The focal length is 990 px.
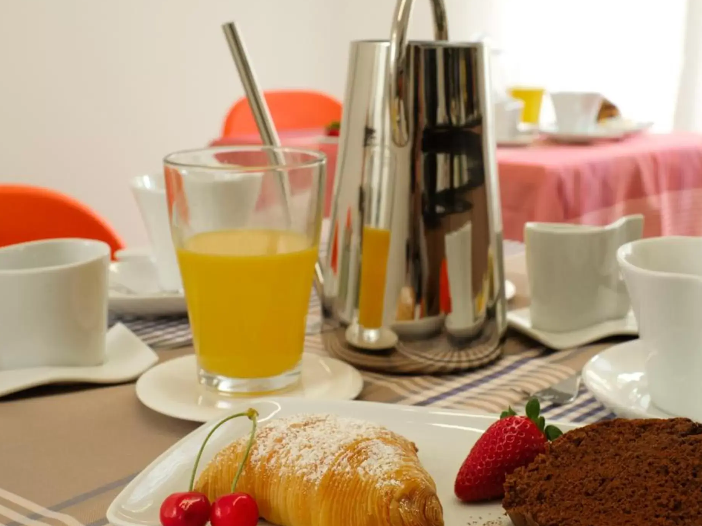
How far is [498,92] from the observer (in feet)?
7.66

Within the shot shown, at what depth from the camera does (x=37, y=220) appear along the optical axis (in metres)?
1.24

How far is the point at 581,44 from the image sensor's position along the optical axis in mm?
3025

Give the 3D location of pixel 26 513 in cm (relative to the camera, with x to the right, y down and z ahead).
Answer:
(-17, 13, 51)

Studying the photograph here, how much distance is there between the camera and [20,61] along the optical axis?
257 cm

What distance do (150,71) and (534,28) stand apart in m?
1.20

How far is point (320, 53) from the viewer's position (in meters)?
3.47

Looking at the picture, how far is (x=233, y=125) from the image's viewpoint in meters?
2.25

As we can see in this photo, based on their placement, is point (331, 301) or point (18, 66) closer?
point (331, 301)

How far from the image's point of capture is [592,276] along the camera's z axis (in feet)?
2.64

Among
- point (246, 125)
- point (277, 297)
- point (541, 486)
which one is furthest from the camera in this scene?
point (246, 125)

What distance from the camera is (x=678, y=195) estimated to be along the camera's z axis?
6.59ft

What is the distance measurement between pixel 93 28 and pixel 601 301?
2216 mm

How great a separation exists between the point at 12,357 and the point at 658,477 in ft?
1.56

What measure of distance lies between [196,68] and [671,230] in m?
1.60

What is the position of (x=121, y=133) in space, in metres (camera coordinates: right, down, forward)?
(-0.66, -0.37, 2.84)

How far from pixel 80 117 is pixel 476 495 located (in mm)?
2434

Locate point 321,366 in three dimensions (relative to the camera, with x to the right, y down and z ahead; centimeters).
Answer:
(-2, 8, 73)

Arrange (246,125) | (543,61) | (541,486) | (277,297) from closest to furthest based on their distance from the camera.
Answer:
(541,486) < (277,297) < (246,125) < (543,61)

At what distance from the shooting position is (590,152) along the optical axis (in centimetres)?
187

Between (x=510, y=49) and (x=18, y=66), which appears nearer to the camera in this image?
(x=18, y=66)

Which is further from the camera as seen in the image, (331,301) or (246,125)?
(246,125)

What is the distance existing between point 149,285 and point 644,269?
1.57 ft
